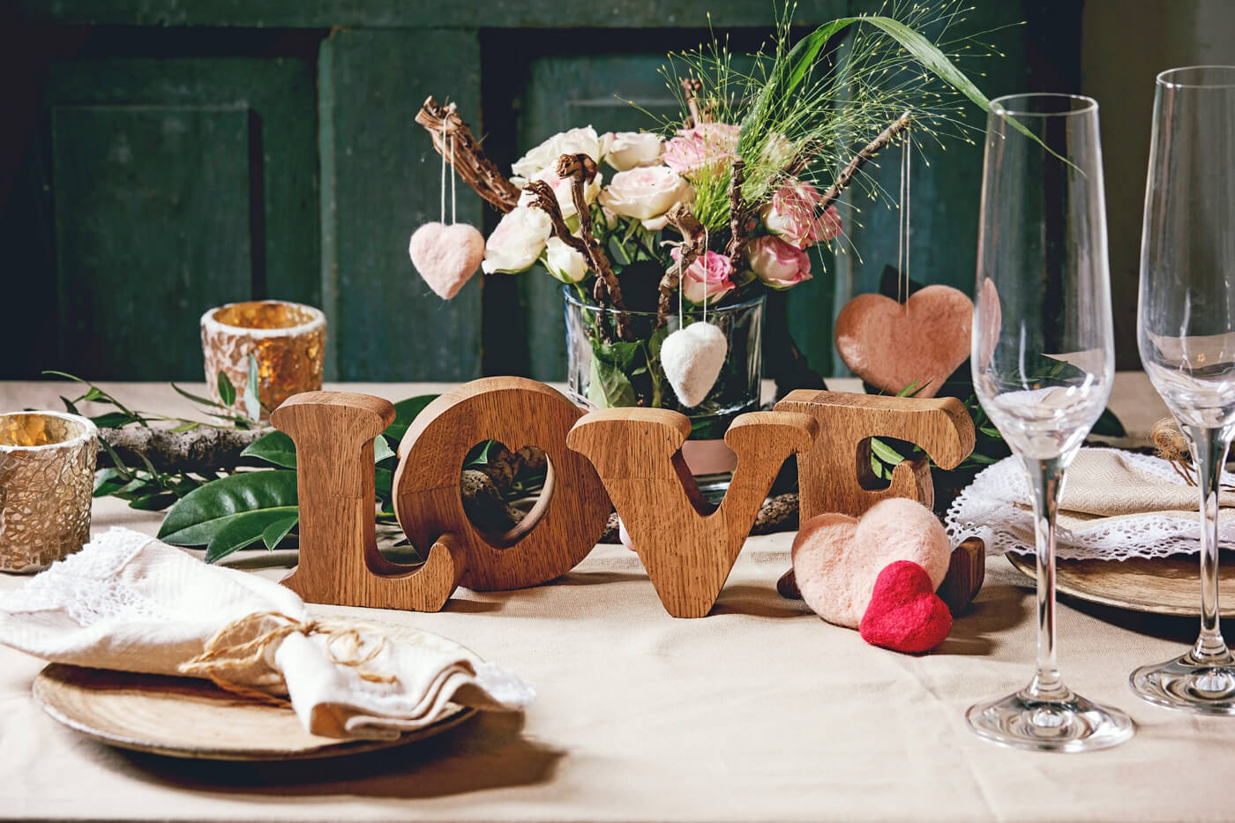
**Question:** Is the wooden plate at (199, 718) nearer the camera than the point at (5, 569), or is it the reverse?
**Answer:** The wooden plate at (199, 718)

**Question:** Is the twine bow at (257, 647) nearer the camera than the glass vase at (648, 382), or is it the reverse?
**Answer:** The twine bow

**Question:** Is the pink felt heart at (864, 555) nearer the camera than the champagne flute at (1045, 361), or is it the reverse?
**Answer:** The champagne flute

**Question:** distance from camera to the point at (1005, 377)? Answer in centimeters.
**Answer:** ~70.9 centimeters

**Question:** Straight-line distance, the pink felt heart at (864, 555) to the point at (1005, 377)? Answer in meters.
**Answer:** ~0.150 meters

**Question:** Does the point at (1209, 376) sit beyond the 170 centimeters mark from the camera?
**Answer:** No

